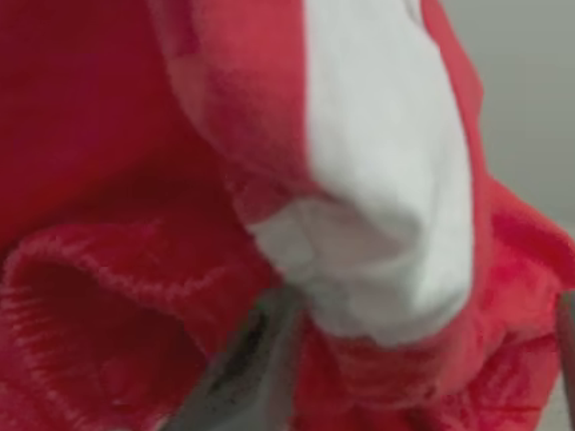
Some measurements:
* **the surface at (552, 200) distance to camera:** 83.2 cm
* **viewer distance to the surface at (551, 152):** 78.5 cm
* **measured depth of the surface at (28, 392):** 14.4 cm
